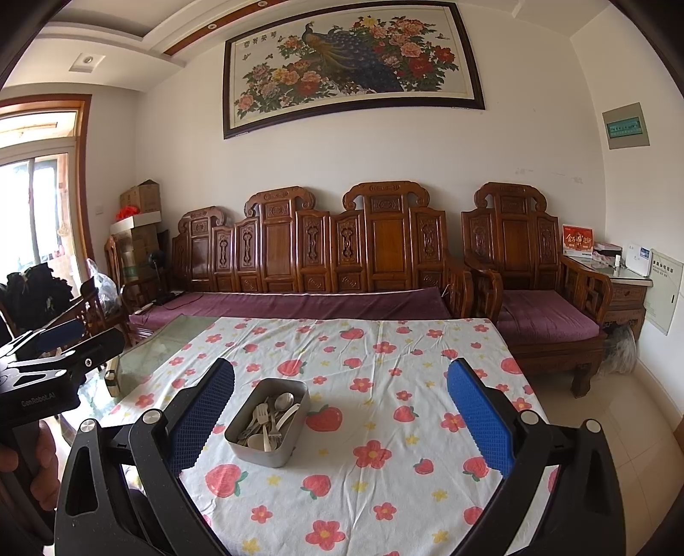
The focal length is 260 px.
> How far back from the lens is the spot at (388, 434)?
I'd estimate 0.45 m.
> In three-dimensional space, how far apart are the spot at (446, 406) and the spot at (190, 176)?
roughly 2.23 m
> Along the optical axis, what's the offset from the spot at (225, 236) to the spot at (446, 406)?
Looks like -1.26 m.
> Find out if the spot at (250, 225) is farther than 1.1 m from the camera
Yes.
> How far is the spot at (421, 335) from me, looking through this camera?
The camera is 0.80 m from the spot at (421, 335).
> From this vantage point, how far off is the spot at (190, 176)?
Its depth is about 1.75 m.
